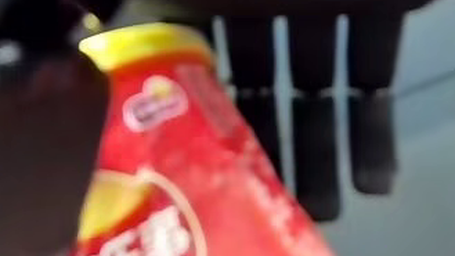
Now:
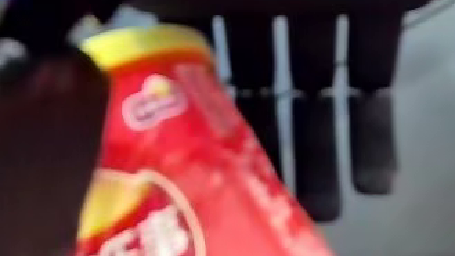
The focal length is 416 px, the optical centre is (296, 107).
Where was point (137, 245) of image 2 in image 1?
moved
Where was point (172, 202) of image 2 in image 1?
moved
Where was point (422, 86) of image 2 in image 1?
out of view
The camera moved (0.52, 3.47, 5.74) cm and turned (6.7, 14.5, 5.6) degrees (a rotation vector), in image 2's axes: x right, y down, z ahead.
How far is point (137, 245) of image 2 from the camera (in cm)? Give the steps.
In image 1: it moved, so can't triangulate
Depth ≈ 7.8 cm
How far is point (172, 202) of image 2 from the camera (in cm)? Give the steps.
In image 1: it moved, so can't triangulate
Depth ≈ 7.8 cm
